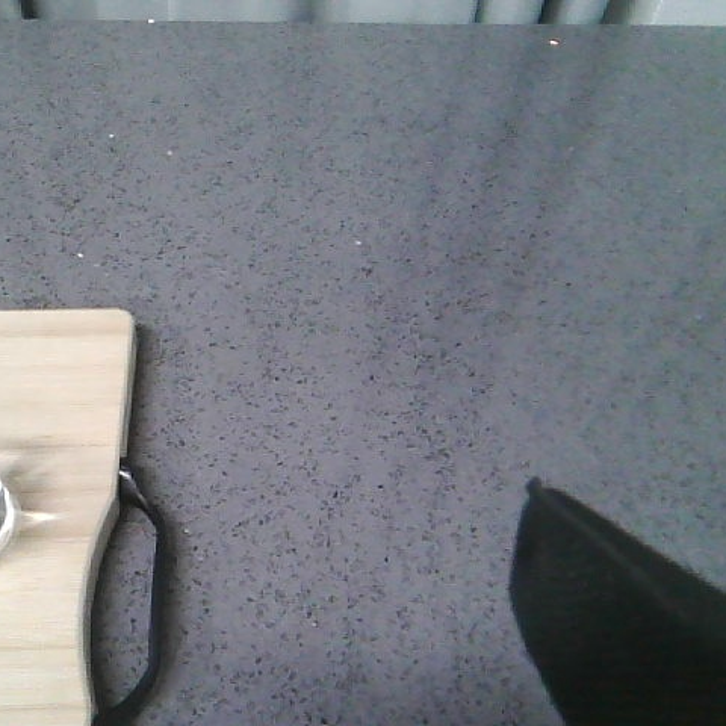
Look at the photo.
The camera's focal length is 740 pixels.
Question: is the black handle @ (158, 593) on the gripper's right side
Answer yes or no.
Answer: no

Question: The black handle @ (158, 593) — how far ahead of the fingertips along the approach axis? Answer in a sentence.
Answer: The remaining forward travel before the fingers are even with the black handle @ (158, 593) is 0.131 m.

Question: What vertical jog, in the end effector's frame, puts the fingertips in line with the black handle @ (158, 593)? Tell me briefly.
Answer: It's 0.114 m down in the gripper's frame.

